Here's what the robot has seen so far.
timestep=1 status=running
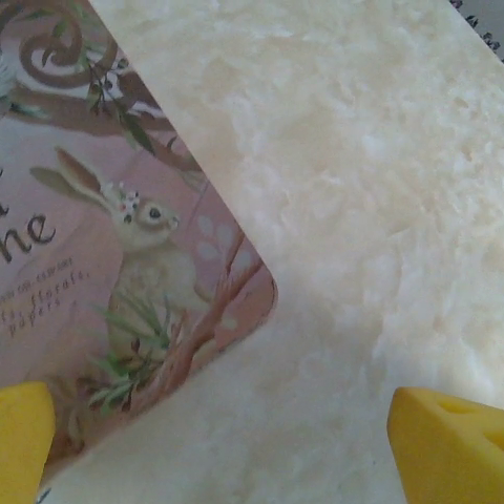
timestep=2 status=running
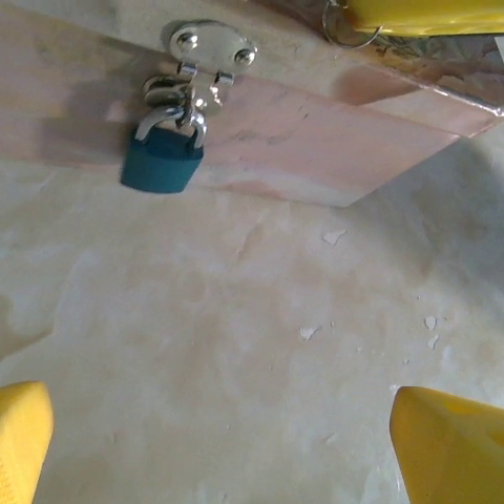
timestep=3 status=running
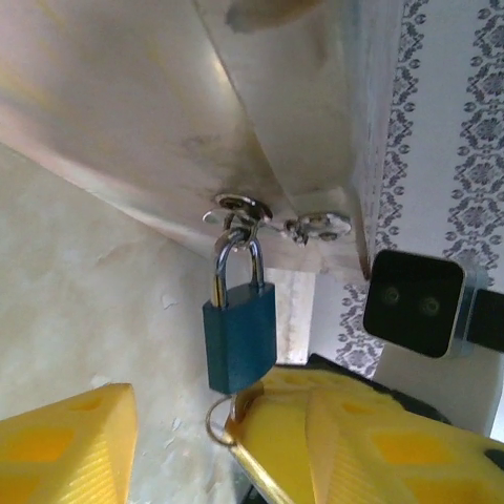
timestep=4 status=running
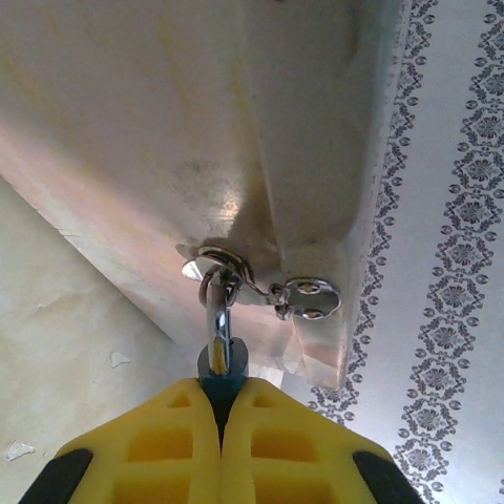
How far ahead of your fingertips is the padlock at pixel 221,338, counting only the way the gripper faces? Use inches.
Approx. 0.3 in.
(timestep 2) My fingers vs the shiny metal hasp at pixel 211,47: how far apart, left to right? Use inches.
Left: 0.1 in.
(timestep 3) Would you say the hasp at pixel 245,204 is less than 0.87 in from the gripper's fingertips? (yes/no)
No.
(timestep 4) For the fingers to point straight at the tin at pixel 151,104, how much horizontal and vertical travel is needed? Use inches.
Left: 0.4 in, up: 2.6 in.
